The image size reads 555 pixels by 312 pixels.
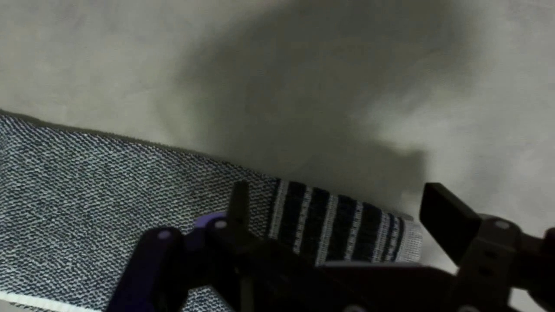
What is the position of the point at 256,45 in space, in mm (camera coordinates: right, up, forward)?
(-18, 97, 276)

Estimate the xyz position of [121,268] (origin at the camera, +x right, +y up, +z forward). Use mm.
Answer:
(-117, -84, 240)

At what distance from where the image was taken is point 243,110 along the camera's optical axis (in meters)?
0.27

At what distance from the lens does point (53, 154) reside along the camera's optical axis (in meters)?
0.26

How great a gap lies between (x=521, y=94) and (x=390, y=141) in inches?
4.38

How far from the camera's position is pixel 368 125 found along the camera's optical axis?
0.853 ft

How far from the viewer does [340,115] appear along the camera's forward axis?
26.2 centimetres

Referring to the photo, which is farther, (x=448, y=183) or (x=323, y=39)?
(x=323, y=39)

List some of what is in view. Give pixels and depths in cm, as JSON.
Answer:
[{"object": "pale hem", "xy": [410, 242], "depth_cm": 22.6}]

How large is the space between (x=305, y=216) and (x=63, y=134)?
20.9 centimetres

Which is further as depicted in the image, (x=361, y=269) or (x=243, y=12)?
(x=243, y=12)

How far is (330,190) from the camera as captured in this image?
10.03 inches

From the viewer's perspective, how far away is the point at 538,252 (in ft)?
0.36

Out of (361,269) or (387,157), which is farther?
(387,157)

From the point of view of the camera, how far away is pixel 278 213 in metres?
0.24

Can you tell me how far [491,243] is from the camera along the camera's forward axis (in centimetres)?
9.7

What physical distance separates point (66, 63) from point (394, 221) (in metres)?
0.31

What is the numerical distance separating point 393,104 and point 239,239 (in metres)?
0.20
